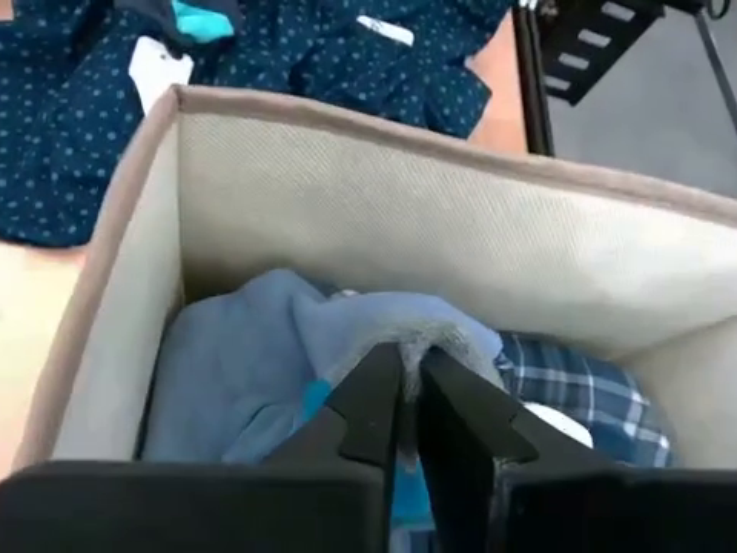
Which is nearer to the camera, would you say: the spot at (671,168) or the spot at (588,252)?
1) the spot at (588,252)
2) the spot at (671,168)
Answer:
1
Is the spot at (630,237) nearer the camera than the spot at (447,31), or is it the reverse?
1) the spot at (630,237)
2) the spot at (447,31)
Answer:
1
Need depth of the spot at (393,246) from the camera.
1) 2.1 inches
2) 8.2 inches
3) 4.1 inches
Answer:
2
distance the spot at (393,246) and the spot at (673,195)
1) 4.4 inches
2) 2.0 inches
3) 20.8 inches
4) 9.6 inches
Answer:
1
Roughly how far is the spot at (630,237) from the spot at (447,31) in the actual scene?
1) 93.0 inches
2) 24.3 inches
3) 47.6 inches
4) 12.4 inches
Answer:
4
